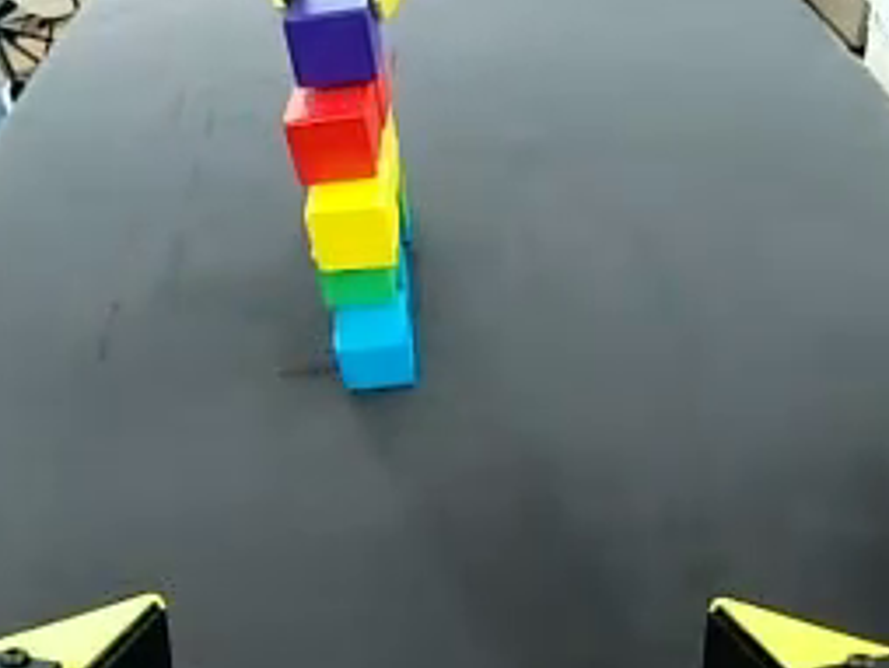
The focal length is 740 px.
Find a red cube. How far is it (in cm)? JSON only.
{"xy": [334, 124], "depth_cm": 25.2}
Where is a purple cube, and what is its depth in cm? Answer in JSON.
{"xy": [334, 29], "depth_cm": 24.4}
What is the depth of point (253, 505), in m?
0.292
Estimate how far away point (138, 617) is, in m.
0.096
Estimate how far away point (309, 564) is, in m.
0.273
